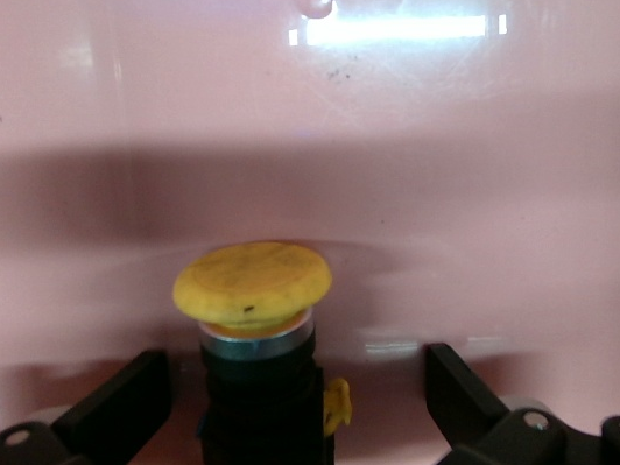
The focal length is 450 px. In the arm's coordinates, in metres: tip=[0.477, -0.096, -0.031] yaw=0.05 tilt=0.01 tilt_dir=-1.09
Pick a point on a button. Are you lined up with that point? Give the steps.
Button: at (256, 351)
Going straight down, the gripper lands at: (301, 358)
Offset right in the image ≈ -0.009 m
Offset up in the image ≈ 0.026 m
Image right, in the arm's axes = (cos(yaw), sin(yaw)) = (cos(0.05), sin(0.05)) = (0.999, 0.050)
Image up, in the arm's axes = (-sin(yaw), cos(yaw)) = (-0.050, 0.999)
Move = offset right * image right + offset up * image up = -0.009 * (0.999, 0.050) + 0.026 * (-0.050, 0.999) = (-0.010, 0.026) m
Target = tip + move = (0.477, -0.096) + (-0.010, 0.026) = (0.467, -0.070) m
Length of the move = sqrt((-0.010)^2 + 0.026^2) = 0.028 m
Lined up (within 0.02 m)? 0.028 >= 0.02, so no
